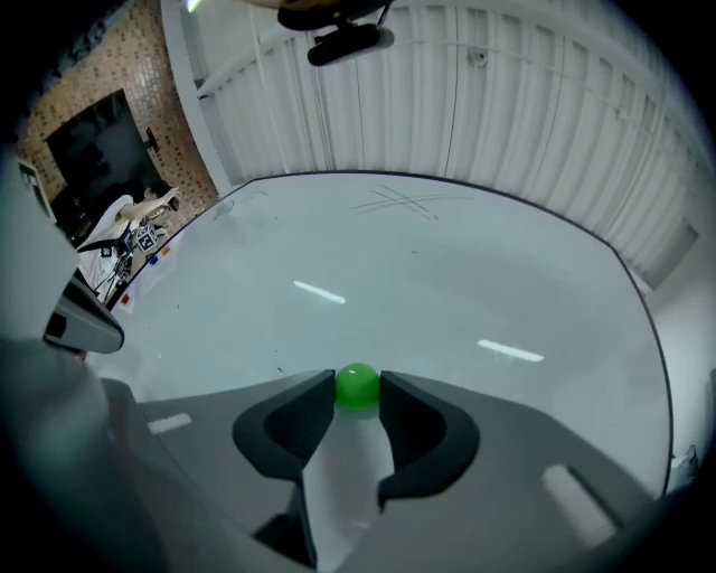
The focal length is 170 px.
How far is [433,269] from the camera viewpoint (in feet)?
0.536

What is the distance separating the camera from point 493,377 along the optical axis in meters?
0.093

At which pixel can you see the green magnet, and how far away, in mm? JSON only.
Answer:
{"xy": [359, 386], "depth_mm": 103}

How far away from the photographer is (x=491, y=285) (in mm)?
143

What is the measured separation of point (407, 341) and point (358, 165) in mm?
1819

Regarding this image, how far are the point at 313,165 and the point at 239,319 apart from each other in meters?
2.014

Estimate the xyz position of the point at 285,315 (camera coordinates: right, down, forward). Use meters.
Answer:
(-0.066, 0.027, 0.144)

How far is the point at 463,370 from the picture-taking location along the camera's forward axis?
0.101m

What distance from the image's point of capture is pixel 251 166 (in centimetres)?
178.9

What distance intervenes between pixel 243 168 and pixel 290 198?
259.6 cm

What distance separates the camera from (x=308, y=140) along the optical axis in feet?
4.559

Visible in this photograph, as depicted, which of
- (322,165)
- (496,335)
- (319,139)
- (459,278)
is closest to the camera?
(496,335)

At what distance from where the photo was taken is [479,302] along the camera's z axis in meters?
0.133

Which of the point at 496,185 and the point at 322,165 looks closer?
the point at 496,185

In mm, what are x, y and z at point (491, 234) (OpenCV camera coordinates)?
(184, -70, 194)

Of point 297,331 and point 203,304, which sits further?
point 203,304

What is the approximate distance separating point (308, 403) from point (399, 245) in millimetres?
175

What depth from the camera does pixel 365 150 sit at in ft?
4.388
